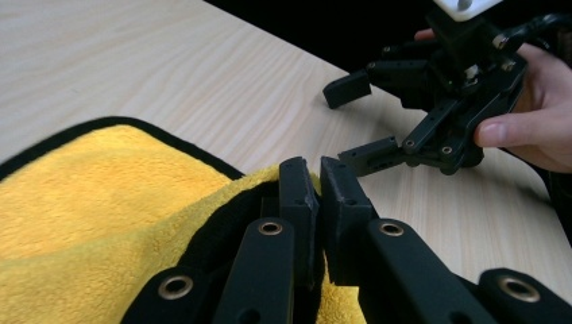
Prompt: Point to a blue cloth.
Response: not visible

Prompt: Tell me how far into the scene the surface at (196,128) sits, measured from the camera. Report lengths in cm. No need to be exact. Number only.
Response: 21

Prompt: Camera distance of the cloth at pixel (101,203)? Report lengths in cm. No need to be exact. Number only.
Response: 15

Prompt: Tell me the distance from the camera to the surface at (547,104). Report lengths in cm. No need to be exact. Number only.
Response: 19

